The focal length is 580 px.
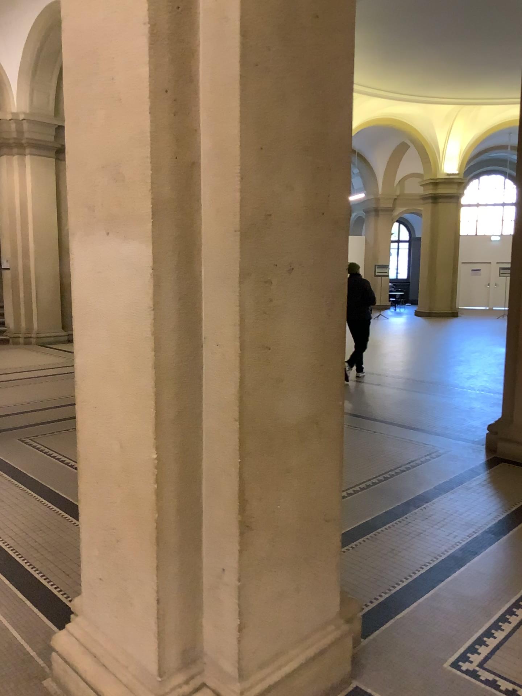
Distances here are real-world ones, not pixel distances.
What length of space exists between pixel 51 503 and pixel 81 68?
2.95m

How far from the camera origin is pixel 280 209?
182 centimetres

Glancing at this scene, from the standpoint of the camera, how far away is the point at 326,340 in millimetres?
2006

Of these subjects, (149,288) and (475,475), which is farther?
(475,475)

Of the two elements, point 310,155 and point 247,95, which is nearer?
point 247,95

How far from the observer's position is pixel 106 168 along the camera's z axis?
1876 millimetres

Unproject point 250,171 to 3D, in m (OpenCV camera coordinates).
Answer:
(-0.03, -0.51, 1.73)

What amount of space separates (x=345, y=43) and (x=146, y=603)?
1.99 meters

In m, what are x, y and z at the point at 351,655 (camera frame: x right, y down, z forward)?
(0.37, 1.29, 2.36)

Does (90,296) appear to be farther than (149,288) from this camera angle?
Yes

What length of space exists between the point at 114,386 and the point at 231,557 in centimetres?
69

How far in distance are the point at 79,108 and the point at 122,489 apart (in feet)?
4.26

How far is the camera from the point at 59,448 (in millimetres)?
4891

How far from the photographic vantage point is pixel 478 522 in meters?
3.72

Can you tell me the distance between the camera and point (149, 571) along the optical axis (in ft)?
6.19

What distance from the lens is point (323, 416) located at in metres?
2.05

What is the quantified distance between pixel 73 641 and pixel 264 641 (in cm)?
77

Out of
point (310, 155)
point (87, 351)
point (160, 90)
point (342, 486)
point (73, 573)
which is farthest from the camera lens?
point (342, 486)

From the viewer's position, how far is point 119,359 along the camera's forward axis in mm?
1934

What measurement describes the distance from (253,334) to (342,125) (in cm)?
77

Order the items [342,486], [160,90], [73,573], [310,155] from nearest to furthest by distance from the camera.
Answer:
1. [160,90]
2. [310,155]
3. [73,573]
4. [342,486]

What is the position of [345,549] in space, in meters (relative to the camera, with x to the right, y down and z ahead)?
(0.50, 1.22, 3.36)

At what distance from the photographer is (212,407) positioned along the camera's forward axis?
1823 mm
